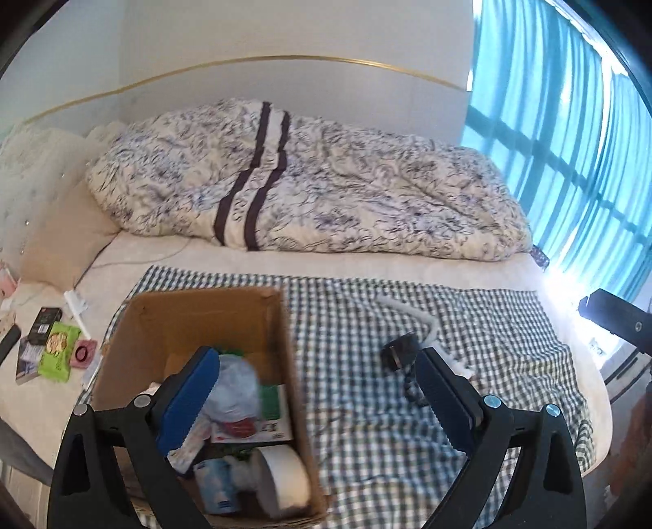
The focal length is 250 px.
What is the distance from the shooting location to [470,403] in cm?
6.6

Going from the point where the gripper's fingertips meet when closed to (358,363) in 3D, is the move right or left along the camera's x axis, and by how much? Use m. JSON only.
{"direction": "right", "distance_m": 0.072}

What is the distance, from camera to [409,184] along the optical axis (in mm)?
789

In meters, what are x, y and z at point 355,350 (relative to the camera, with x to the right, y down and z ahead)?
(0.069, 0.124, 0.421)

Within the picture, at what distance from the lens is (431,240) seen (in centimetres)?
61.0

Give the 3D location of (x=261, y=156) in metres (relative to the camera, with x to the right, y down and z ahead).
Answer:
(-0.186, -0.418, 0.769)

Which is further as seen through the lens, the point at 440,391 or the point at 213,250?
the point at 213,250

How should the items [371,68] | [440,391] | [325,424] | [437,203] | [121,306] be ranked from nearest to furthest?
1. [440,391]
2. [325,424]
3. [121,306]
4. [437,203]
5. [371,68]

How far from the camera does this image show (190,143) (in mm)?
706

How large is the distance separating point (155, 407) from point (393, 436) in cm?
34.5

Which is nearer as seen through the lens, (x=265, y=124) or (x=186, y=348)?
(x=186, y=348)

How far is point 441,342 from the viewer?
1.451 feet

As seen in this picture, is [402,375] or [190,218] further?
[190,218]

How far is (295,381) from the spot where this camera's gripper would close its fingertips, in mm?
115

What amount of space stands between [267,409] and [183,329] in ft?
0.584

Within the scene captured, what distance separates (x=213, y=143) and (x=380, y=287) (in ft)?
2.364

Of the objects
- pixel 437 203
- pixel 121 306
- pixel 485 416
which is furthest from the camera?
pixel 437 203

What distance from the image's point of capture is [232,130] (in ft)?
2.374

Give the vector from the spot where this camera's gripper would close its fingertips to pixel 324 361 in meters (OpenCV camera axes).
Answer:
(0.015, 0.102, 0.273)

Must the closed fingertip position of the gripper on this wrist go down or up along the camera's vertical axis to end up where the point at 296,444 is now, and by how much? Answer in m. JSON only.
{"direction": "down", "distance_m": 0.150}

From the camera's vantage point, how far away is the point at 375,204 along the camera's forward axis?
67.6 centimetres

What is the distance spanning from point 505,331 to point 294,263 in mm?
539

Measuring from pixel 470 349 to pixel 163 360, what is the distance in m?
0.562

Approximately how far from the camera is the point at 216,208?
617 mm

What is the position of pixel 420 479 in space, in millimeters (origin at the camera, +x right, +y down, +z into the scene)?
(146, 280, 244)

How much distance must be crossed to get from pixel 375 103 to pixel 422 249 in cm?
90.0

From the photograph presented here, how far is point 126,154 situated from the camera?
0.581 metres
